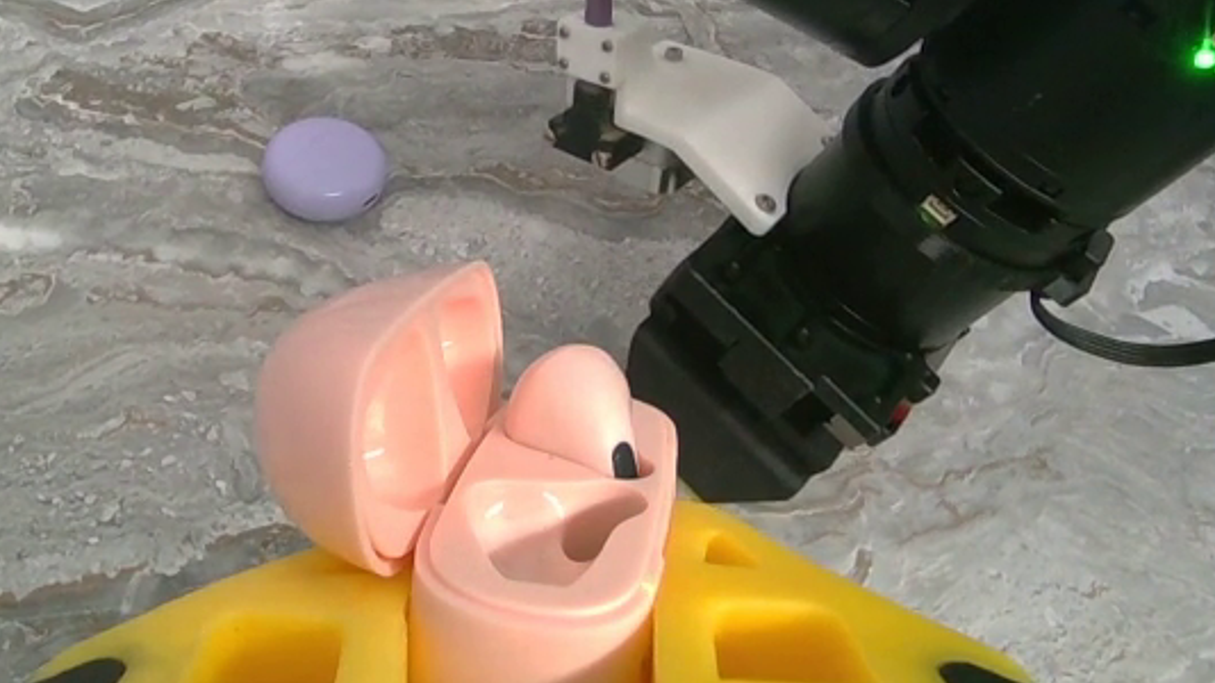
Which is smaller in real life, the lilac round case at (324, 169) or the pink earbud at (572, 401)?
the pink earbud
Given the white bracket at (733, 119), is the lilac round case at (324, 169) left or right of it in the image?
left
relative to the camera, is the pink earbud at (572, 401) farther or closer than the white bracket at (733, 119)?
closer
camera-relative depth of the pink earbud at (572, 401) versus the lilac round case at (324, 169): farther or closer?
closer
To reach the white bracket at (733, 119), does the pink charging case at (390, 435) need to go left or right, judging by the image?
right
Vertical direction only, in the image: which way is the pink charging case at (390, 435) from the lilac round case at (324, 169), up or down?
down
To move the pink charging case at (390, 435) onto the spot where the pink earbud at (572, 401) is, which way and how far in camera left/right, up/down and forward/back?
right: 0.016 meters / up: 0.001 meters / forward: 0.013 meters
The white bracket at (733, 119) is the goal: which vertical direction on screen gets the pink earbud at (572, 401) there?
up
